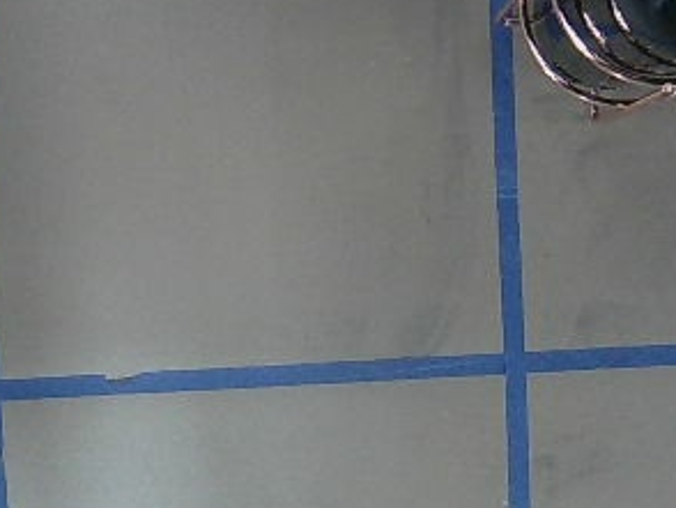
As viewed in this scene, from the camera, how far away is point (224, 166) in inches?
19.52

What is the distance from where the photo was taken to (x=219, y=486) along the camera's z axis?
19.51 inches

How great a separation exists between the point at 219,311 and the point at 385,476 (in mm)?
110

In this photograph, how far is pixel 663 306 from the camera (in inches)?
19.47

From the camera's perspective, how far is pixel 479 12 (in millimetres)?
495

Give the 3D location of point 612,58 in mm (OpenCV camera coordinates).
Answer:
(99, -70, 392)

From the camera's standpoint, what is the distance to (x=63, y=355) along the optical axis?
496 millimetres

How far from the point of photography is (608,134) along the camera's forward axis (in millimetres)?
495

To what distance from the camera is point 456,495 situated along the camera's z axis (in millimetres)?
495

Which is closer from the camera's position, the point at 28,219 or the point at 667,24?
the point at 667,24

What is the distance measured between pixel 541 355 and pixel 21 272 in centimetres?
24.4

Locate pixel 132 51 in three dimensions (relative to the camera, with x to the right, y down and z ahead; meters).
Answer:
(-0.093, -0.091, 0.496)

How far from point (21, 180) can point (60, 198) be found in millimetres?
20

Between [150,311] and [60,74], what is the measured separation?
11.5 centimetres

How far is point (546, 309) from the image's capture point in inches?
19.48

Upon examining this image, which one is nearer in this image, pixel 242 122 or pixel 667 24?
pixel 667 24

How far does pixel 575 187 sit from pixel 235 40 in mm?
169

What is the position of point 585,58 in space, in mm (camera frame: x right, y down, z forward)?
(97, -77, 430)

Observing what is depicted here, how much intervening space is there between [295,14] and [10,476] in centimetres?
25.1

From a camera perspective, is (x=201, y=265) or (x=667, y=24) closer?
(x=667, y=24)

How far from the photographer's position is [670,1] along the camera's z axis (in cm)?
32.8
